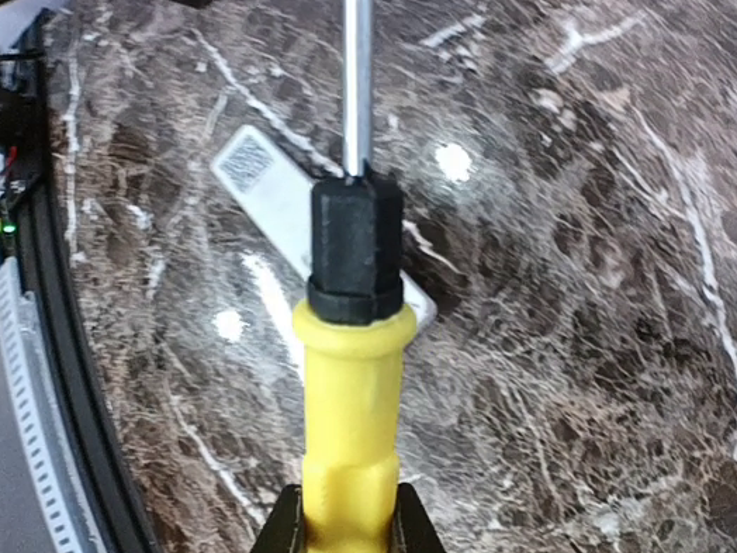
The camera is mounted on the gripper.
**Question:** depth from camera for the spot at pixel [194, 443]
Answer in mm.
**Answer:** I'd estimate 259 millimeters.

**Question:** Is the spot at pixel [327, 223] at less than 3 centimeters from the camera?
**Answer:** No

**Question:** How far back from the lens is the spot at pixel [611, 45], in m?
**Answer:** About 0.212 meters from the camera.

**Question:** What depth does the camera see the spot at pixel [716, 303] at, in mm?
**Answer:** Approximately 177 millimeters.

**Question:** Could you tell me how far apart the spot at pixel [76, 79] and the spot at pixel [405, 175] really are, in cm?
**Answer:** 36.3 centimeters

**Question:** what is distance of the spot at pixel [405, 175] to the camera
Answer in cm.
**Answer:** That's 24.1 centimeters.

